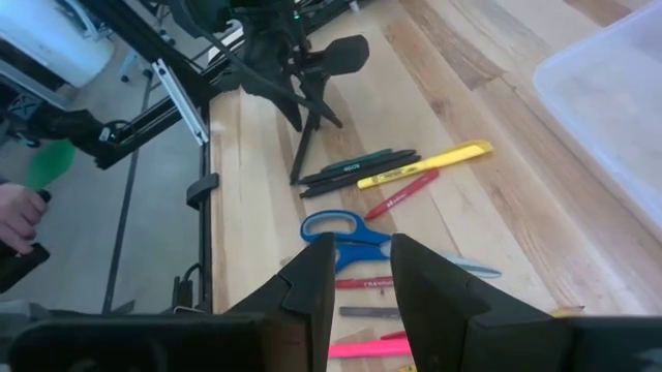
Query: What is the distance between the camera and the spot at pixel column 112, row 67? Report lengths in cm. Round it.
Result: 370 centimeters.
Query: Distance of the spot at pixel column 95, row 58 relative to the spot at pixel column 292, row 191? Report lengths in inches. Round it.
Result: 169 inches.
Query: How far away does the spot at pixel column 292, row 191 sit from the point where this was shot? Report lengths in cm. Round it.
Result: 42 centimeters.
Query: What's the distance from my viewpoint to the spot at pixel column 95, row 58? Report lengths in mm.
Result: 3616 millimeters.
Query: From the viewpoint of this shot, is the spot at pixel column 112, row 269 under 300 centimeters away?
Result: Yes.
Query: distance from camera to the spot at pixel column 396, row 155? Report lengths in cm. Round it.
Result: 36 centimeters.
